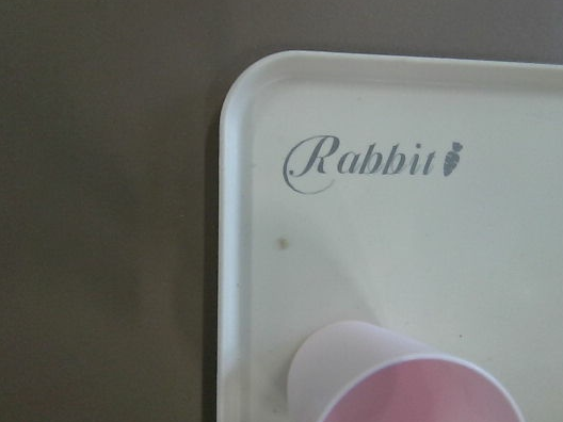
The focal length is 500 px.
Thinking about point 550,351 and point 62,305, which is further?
point 550,351

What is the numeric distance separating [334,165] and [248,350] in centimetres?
9.4

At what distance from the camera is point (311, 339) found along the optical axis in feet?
0.751

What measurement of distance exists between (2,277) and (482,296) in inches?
8.71

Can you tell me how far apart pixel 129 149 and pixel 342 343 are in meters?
0.126

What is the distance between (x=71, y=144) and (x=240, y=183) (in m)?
0.075

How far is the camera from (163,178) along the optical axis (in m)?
0.223

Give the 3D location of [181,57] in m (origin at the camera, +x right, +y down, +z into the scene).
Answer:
(-0.045, -0.069, 0.222)

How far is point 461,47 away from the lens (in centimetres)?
24.0

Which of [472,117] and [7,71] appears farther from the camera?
[472,117]

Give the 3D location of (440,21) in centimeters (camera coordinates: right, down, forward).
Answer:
(7.7, -9.2, 23.8)

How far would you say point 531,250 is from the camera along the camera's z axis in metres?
0.246

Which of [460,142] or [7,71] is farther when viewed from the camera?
[460,142]

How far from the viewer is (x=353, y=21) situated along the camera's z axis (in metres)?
0.232

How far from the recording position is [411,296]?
239 mm

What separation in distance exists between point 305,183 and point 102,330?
0.367 ft

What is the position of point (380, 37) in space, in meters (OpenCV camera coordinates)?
(0.047, -0.083, 0.234)

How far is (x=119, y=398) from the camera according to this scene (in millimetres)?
224

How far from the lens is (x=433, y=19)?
23.7 cm

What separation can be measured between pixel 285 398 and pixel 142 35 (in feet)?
0.581

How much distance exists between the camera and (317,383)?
0.640 feet
